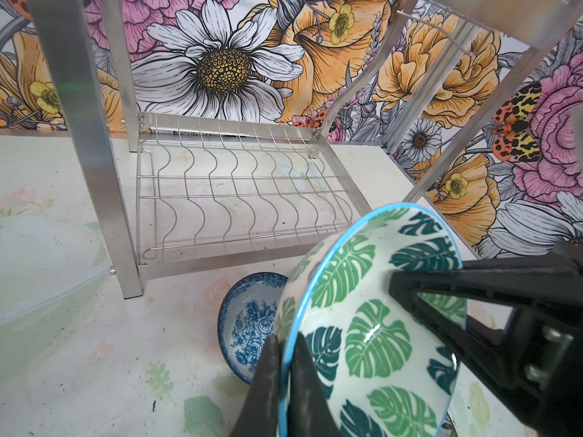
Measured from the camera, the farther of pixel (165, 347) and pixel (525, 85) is pixel (525, 85).
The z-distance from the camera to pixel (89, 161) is 16.2 centimeters.
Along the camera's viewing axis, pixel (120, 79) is 34.3 centimeters out.
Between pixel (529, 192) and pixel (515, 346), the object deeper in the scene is pixel (529, 192).
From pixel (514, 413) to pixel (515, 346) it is 2.9 centimeters.
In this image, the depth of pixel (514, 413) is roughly 11.9 centimeters.
